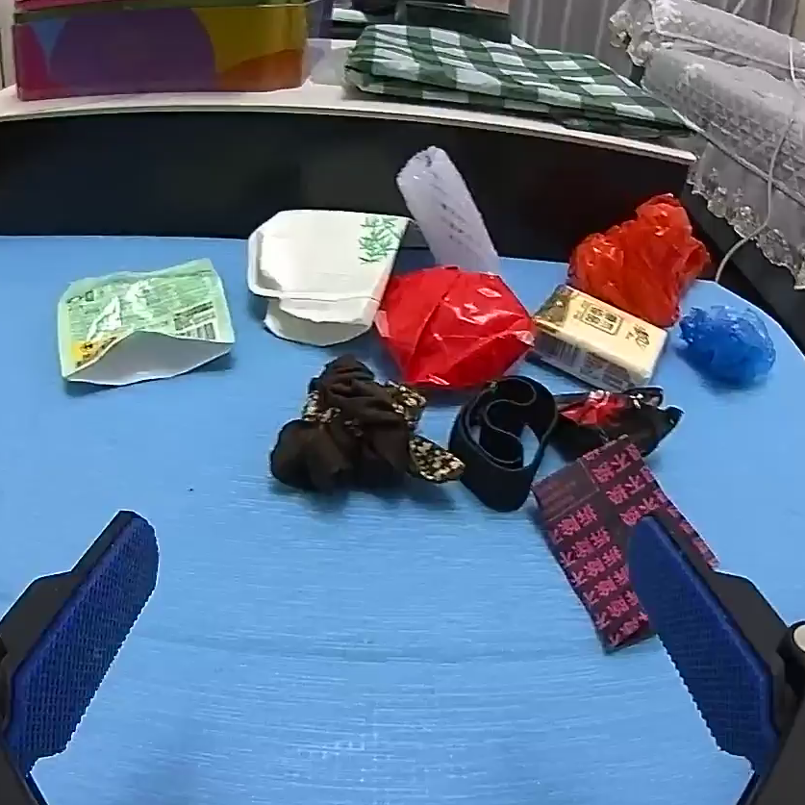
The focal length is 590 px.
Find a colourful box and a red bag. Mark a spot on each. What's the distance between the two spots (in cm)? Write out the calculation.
Colourful box: at (166, 36), depth ≈ 35.8 cm
Red bag: at (450, 326), depth ≈ 29.5 cm
Difference across the image ≈ 28.5 cm
Depth difference = 35.8 − 29.5 = 6.3 cm
Total distance = √(difference across the image² + depth difference²) = √(28.5² + 6.3²) = 29.2 cm
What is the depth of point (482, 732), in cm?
16.4
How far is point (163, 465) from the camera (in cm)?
24.3
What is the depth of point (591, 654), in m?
0.188
